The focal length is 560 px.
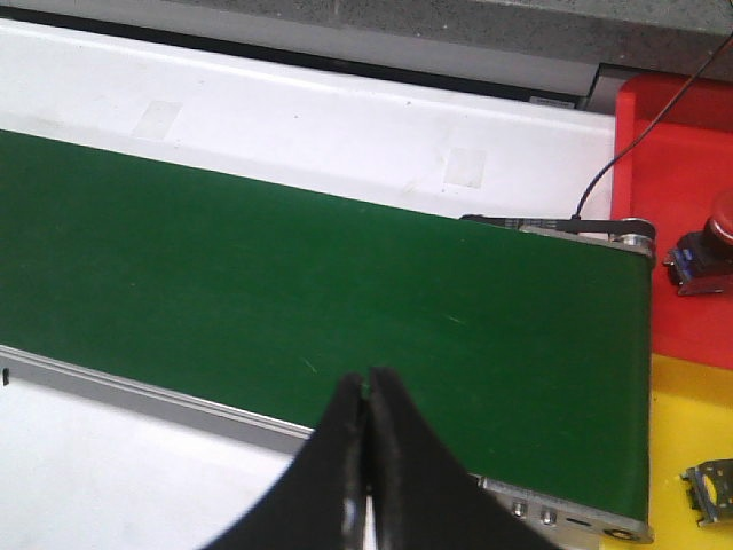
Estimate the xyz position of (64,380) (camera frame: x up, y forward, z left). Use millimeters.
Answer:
(-71, 339, 178)

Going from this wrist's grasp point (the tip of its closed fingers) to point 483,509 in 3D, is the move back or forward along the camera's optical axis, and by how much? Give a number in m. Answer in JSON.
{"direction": "back", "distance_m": 0.050}

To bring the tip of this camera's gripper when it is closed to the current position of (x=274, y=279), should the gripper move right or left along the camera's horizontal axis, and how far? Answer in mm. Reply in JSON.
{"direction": "left", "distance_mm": 55}

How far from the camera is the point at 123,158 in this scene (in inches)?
15.33

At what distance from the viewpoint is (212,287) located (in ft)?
1.093

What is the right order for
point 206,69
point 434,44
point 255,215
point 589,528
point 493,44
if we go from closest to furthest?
point 589,528 < point 255,215 < point 493,44 < point 434,44 < point 206,69

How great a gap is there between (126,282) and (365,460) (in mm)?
287

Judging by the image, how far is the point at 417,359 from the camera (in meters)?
0.304

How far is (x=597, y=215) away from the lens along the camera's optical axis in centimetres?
42.9

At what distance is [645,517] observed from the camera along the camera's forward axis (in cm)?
25.9

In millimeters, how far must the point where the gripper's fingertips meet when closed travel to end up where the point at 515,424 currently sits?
189

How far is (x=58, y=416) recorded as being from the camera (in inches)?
14.39

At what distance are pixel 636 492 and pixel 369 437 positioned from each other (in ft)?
0.752

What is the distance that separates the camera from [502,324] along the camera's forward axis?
31.3 centimetres

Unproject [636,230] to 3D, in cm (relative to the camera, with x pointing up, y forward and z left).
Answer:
(1.9, 34.2, -16.5)

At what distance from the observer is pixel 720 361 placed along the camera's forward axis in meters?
0.336

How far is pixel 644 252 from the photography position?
334 millimetres

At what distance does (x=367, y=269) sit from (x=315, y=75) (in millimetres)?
273

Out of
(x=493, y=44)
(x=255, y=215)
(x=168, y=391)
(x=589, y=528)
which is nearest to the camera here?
(x=589, y=528)

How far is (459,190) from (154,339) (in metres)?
0.257

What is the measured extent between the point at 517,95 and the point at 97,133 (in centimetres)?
37.5

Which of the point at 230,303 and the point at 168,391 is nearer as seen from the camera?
the point at 168,391

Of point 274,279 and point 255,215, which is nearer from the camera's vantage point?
point 274,279

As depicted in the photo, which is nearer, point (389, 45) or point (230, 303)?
point (230, 303)

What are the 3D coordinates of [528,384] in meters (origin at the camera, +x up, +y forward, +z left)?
(-0.064, 0.294, -0.086)

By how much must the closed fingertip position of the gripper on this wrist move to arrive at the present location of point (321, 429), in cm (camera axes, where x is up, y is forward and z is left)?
(0.6, -2.8, 0.9)

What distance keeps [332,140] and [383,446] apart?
42.5cm
